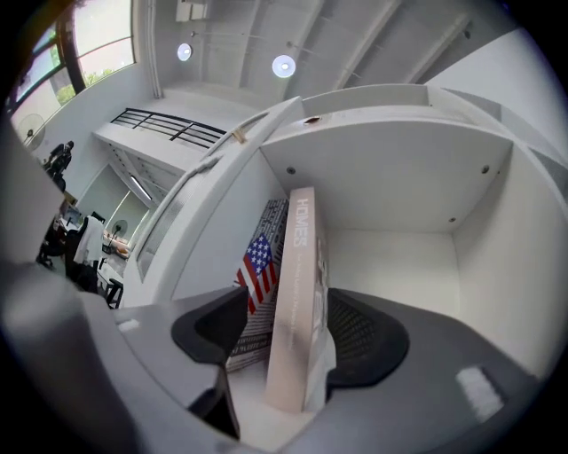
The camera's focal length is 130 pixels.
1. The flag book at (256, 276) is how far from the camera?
Approximately 15.6 centimetres
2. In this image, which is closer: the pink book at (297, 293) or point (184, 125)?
The pink book at (297, 293)
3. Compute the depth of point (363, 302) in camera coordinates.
Approximately 6.2 centimetres
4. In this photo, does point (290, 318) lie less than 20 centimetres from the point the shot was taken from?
Yes
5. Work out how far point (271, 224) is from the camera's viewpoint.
Approximately 19.1 centimetres
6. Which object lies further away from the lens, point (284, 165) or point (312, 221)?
Point (284, 165)
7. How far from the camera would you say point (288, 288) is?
Approximately 13.3 centimetres
